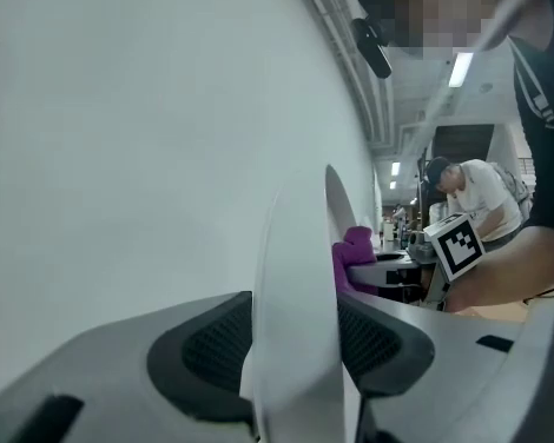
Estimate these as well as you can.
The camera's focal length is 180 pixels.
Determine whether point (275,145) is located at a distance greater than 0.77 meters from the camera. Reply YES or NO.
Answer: NO
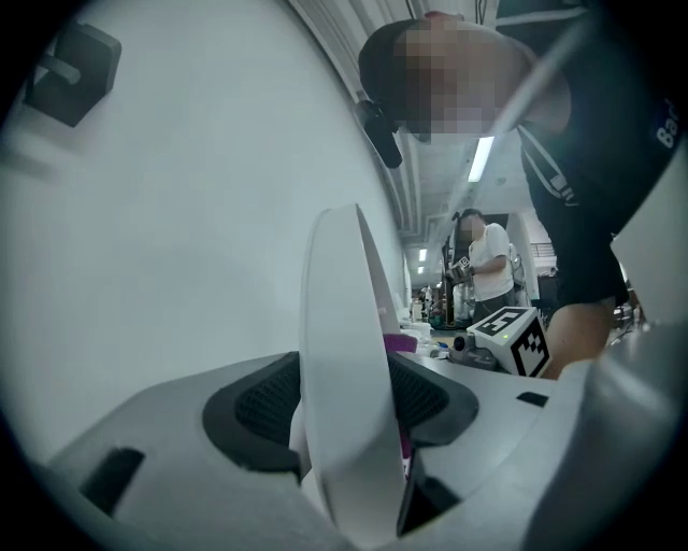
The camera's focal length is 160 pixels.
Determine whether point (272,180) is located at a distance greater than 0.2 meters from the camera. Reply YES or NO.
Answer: YES
